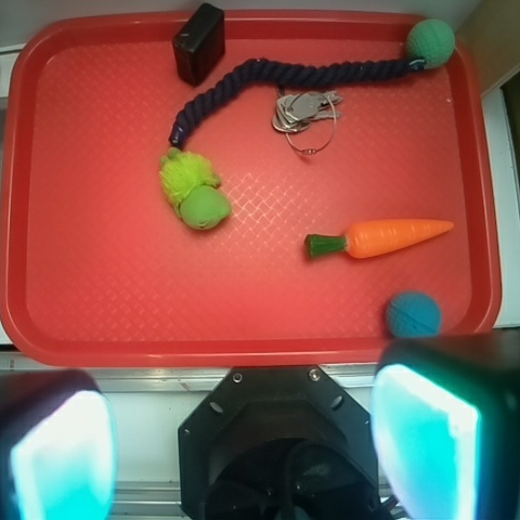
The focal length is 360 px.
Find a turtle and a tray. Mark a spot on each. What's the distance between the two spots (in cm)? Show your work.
Turtle: pixel (194, 191), depth ≈ 26.6 cm
Tray: pixel (113, 294), depth ≈ 29.1 cm
Offset in the image plane ≈ 10.6 cm
Depth offset = 29.1 - 26.6 = 2.5 cm
Total distance = √(offset in the image plane² + depth offset²) = √(10.6² + 2.5²) = 10.9 cm
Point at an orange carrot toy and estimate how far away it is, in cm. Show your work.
Location: (395, 238)
Edges: (376, 221), (383, 254)
Size in pixels = √((383 - 376)² + (254 - 221)²) = 34 px
True size ≈ 2.7 cm
Depth = focal length × true size / size in pixels = 360 × 2.7 / 34 = 28.6 cm
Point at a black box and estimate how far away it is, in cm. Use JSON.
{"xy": [198, 44], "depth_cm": 27.0}
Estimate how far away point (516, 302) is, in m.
0.304
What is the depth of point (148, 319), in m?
0.290
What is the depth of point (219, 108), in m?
0.304
